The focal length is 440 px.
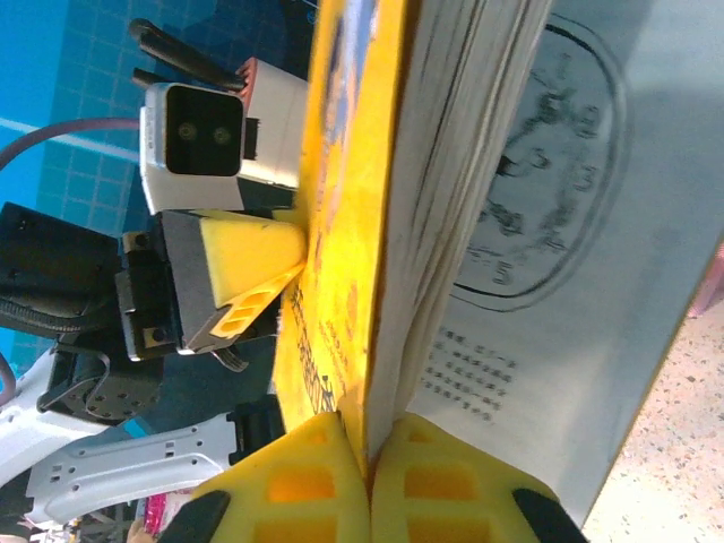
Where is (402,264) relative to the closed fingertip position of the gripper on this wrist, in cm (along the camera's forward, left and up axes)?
(-2.4, -0.5, 3.6)

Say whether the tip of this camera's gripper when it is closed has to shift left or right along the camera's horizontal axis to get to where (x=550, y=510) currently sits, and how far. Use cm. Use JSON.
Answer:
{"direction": "right", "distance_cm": 2.3}

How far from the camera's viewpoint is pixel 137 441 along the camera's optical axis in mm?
449

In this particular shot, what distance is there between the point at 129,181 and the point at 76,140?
0.083 meters

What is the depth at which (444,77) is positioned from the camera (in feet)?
0.210

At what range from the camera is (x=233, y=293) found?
0.161 meters

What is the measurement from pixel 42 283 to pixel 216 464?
11.05 inches

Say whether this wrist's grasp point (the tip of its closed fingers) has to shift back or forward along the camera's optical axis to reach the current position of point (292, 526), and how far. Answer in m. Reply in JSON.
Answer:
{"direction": "back", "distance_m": 0.034}

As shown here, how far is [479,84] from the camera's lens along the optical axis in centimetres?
6.6

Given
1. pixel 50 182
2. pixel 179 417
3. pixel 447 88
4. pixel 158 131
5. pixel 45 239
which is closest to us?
pixel 447 88

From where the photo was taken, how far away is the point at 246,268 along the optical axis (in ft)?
0.529

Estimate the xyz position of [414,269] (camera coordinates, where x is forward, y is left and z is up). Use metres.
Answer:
(0.071, -0.008, 0.001)

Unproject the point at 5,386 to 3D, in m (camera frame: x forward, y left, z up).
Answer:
(0.322, 0.263, -0.081)

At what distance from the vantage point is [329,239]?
0.109 metres

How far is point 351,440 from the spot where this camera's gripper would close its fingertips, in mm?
16

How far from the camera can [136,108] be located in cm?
63.4

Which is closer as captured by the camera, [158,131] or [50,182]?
[158,131]

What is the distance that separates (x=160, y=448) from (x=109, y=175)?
1.339ft

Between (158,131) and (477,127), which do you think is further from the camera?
(158,131)

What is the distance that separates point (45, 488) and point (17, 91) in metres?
0.486

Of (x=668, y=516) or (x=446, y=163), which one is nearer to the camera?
(x=446, y=163)

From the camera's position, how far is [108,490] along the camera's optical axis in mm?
424

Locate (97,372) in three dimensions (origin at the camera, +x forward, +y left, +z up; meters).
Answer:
(0.282, 0.171, -0.062)

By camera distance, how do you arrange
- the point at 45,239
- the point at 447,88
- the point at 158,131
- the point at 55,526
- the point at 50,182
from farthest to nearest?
the point at 50,182 > the point at 55,526 > the point at 45,239 > the point at 158,131 > the point at 447,88

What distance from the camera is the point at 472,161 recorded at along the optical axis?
70 millimetres

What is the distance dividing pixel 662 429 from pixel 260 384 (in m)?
0.691

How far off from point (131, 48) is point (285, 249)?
0.624 meters
